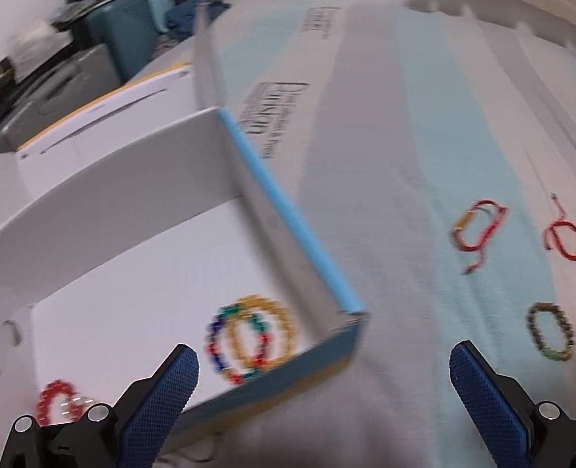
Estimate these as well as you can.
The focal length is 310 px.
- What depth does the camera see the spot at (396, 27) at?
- Approx. 74.9 cm
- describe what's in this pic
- A wrist or gripper camera view shows dark rounded fingertips at the bottom, an open white box with colourful beaded-looking loops inside, and a few more loops lying on a striped grey and pale blue-green cloth.
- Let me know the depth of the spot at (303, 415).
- Approx. 21.8 cm
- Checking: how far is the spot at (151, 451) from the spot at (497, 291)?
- Approx. 30.8 cm
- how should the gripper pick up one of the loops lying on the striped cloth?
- Pinch one strand of the loop gently and lift it straight up so it doesn't drag the cloth.
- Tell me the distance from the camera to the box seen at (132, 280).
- Approx. 30.9 cm
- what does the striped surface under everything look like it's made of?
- It looks like woven fabric, probably a tablecloth or sheet.
